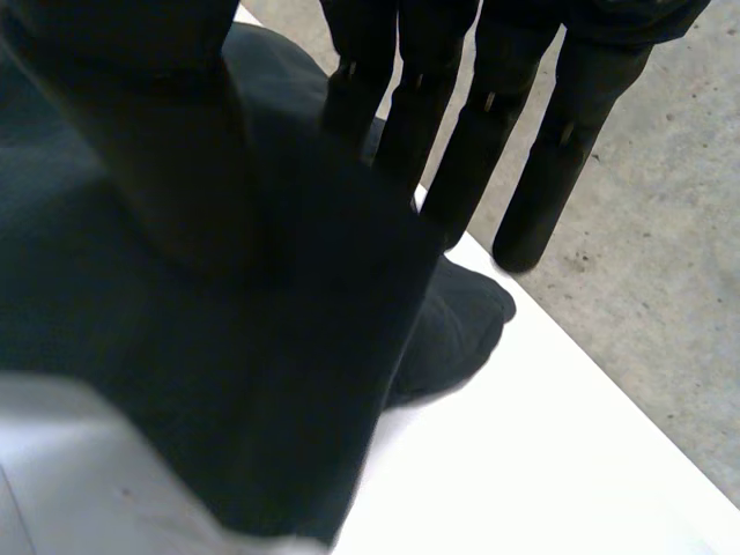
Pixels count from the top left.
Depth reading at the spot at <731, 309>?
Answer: The spot at <731, 309> sits about 46.0 cm away.
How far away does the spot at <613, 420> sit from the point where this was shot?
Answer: That's 40.7 cm.
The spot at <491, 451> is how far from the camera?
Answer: Its depth is about 24.1 cm.
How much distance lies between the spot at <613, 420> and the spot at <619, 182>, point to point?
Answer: Somewhere around 26.2 cm.
